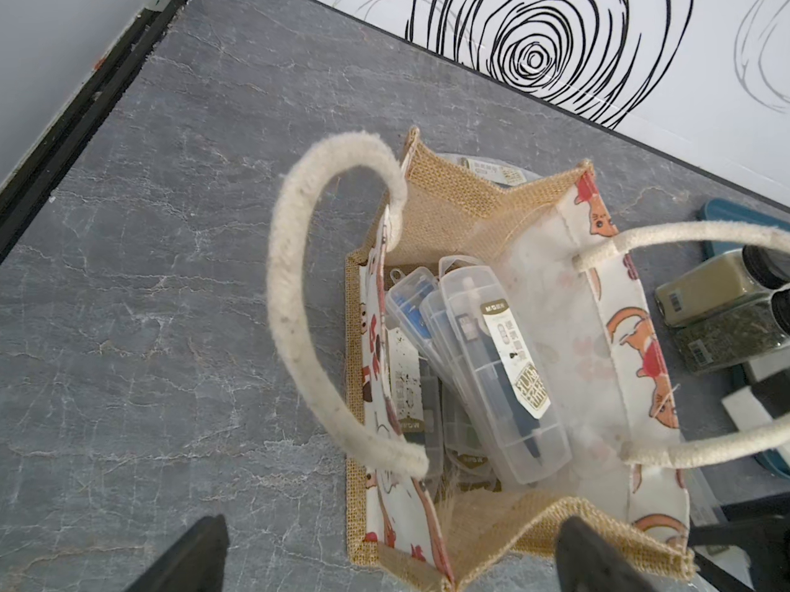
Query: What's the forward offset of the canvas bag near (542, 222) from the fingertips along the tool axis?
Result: 8.4 in from the fingertips.
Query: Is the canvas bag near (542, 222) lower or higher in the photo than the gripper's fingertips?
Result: In the photo, the canvas bag near (542, 222) appears higher than the gripper's fingertips.
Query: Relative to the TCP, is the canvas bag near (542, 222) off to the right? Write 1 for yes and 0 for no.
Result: 1
